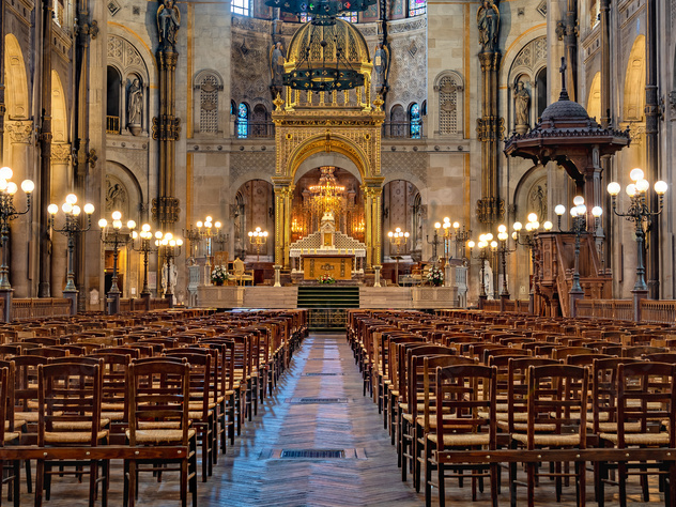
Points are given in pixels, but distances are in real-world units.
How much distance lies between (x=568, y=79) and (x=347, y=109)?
12.7 metres

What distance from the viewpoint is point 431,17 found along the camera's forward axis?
55397mm

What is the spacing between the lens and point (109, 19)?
52749 millimetres

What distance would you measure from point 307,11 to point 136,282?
20.7 metres

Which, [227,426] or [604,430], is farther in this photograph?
[227,426]

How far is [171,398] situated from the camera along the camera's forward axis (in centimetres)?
836

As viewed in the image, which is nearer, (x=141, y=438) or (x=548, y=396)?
(x=141, y=438)

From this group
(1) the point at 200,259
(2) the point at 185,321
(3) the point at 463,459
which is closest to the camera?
(3) the point at 463,459

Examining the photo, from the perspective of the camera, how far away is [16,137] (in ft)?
114

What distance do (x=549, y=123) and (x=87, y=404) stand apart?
75.9 feet

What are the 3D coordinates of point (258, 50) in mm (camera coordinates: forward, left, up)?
(59800, 4793, 12189)

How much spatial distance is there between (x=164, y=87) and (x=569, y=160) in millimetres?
28693

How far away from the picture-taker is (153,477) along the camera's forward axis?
9.54 metres

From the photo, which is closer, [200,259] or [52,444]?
[52,444]

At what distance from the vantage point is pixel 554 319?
888 inches

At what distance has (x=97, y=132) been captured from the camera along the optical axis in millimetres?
44503

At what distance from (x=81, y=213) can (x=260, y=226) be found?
1916 centimetres

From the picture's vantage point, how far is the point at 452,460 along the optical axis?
25.1 feet

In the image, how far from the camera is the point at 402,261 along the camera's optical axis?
58330mm

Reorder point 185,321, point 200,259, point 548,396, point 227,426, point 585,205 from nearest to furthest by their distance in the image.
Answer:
point 548,396 → point 227,426 → point 185,321 → point 585,205 → point 200,259

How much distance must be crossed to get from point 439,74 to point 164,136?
50.9 ft

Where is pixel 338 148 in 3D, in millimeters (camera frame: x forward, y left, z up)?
(53169, -27, 5615)

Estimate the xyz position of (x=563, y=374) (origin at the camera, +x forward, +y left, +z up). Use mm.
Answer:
(7552, -1688, -909)
